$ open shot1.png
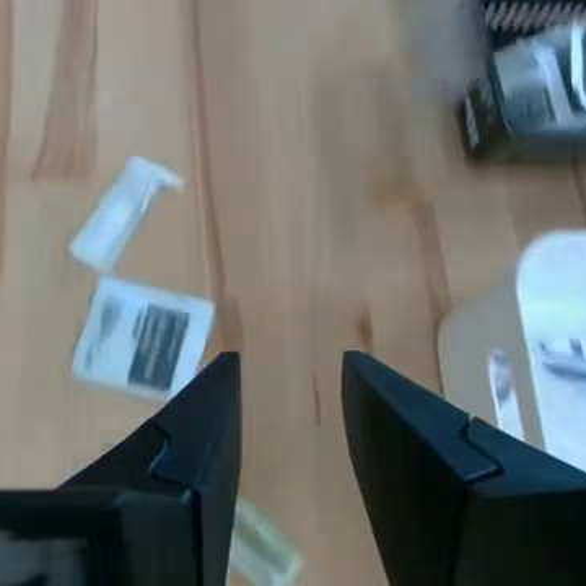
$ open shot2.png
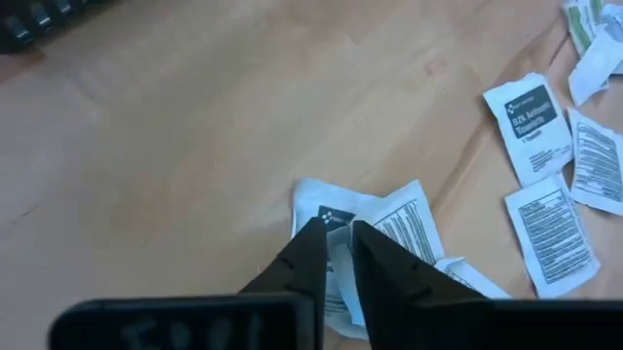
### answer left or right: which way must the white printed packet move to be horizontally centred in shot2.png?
left

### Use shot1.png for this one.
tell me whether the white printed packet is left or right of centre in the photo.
left

